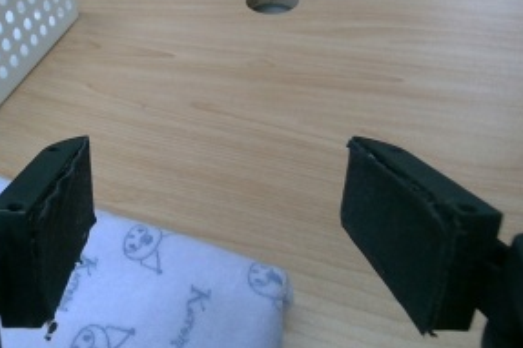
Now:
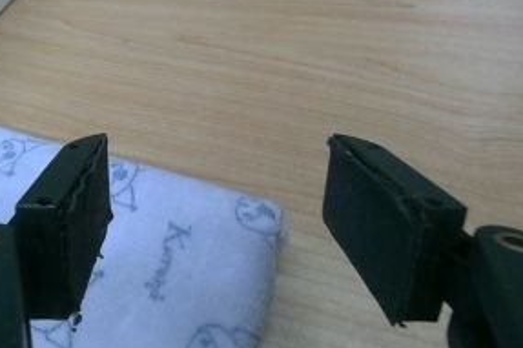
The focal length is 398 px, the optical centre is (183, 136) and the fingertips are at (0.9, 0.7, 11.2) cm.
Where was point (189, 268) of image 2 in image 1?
[210, 328]
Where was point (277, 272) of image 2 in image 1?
[284, 330]
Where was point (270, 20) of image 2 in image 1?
[274, 90]
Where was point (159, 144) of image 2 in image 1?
[176, 206]
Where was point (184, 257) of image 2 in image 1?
[205, 318]
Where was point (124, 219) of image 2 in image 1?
[152, 282]
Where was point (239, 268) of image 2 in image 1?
[253, 330]
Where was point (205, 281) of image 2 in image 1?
[223, 340]
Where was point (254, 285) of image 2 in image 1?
[265, 344]
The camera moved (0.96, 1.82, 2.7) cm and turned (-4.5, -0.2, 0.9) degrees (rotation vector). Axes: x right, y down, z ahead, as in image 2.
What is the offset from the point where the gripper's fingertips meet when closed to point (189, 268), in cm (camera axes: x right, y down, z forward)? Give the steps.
Match in image 1: (210, 328)
Lens distortion: small
Without the rotation = (210, 328) rotated by (4.5, 0.2, -0.9) degrees = (213, 290)
Shift in x = 213 − 189 = 24 px
Pixels from centre = 213 − 183 = 30 px
Depth = (focal length × move right − pixels from centre × move ahead) / shift = (398 × 0.96 − 30 × 2.7) / 24 = (382.08 − 81) / 24 = 301.08 / 24 = 12.5 cm
Right of the camera = (x − centre x) × depth / focal length = (189 − 183) × 12.5 / 398 = 0.2 cm
Down from the camera = (y − centre y) × depth / focal length = (268 − 136) × 12.5 / 398 = 4.1 cm
Offset = (right, down, depth) − fingertips = (0.2, 4.1, 12.5) − (0.9, 0.7, 11.2) = (-0.7, 3.4, 1.3) cm
Between the fingers? no
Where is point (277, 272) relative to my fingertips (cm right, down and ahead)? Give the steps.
Match in image 1: (284, 330)
Lens distortion: small
Without the rotation = (284, 330) rotated by (4.5, 0.2, -0.9) degrees = (285, 291)
Shift in y = 291 − 272 = 19 px
Pixels from centre = 291 − 136 = 155 px
Depth = (focal length × move down − pixels from centre × move ahead) / shift = (398 × 1.82 − 155 × 2.7) / 19 = (724.36 − 418.5) / 19 = 305.86 / 19 = 16.1 cm
Right of the camera = (x − centre x) × depth / focal length = (277 − 183) × 16.1 / 398 = 3.8 cm
Down from the camera = (y − centre y) × depth / focal length = (272 − 136) × 16.1 / 398 = 5.5 cm
Offset = (right, down, depth) − fingertips = (3.8, 5.5, 16.1) − (0.9, 0.7, 11.2) = (2.9, 4.8, 4.9) cm
Between the fingers? no
